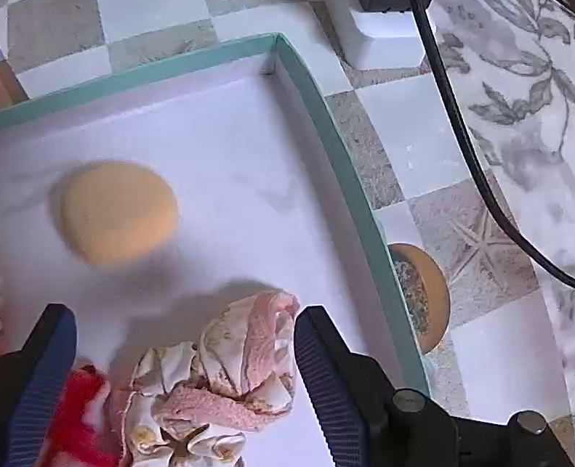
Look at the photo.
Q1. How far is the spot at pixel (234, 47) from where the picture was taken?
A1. About 19.7 centimetres

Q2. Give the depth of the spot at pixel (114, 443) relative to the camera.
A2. About 15.9 centimetres

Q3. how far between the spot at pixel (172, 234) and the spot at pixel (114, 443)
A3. About 9.5 centimetres

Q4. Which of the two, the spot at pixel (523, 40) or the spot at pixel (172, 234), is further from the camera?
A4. The spot at pixel (523, 40)

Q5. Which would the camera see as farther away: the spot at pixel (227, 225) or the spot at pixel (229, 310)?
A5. The spot at pixel (227, 225)

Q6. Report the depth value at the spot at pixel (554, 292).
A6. About 21.0 centimetres

